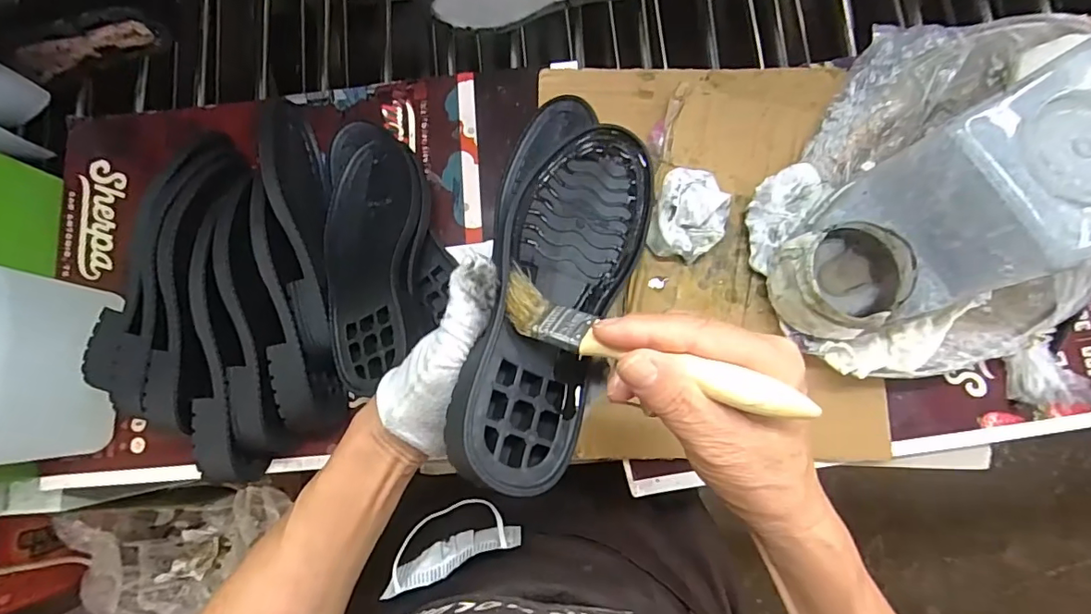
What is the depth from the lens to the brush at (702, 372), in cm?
22.8
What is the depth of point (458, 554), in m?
0.342
